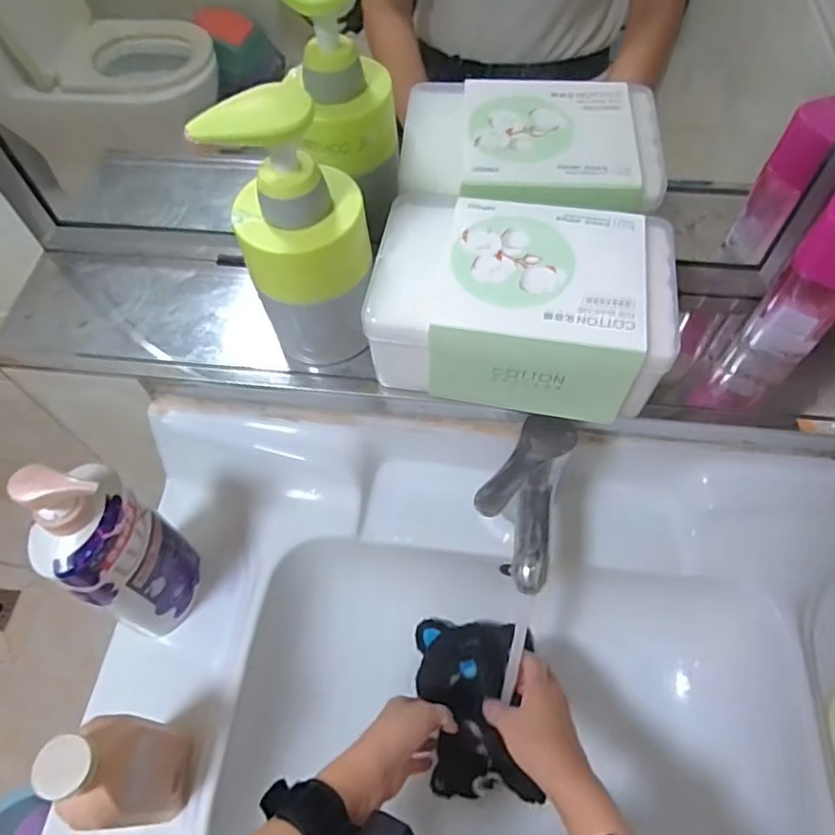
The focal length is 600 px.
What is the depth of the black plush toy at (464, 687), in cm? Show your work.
Endpoints: (450, 621), (475, 798)
True span ~ 18.1 cm
Span in pixels = sqrt((475 - 450)**2 + (798 - 621)**2) = 179 px
Distance from the camera = focal length * true span / span in pixels = 600 * 18.1 / 179 = 60.7 cm
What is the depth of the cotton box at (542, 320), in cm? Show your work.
Endpoints: (366, 294), (678, 330)
True span ~ 19.3 cm
Span in pixels = sqrt((678 - 366)**2 + (330 - 294)**2) = 314 px
Distance from the camera = focal length * true span / span in pixels = 600 * 19.3 / 314 = 36.9 cm
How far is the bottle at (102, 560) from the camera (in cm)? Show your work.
Endpoints: (7, 483), (196, 597)
True span ~ 18.1 cm
Span in pixels = sqrt((196 - 7)**2 + (597 - 483)**2) = 221 px
Distance from the camera = focal length * true span / span in pixels = 600 * 18.1 / 221 = 49.1 cm
